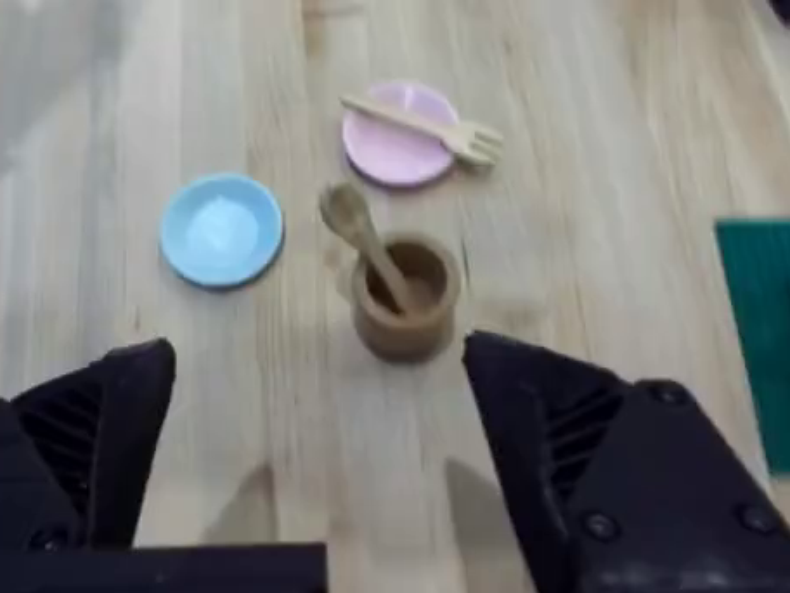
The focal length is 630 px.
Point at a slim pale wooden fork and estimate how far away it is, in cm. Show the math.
Pixel: (472, 139)
Edge pixels: (354, 95), (500, 154)
Size in pixels = √((500 − 354)² + (154 − 95)²) = 157 px
Actual size ≈ 10.5 cm
Depth = focal length × actual size / size in pixels = 630 × 10.5 / 157 = 42.1 cm
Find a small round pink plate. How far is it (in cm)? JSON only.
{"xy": [399, 156], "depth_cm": 42.1}
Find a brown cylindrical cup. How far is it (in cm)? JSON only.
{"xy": [402, 337], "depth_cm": 34.1}
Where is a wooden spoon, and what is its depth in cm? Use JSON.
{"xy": [345, 210], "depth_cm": 31.7}
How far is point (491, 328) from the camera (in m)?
0.387
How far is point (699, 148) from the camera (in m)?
0.420
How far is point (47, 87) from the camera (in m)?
0.459
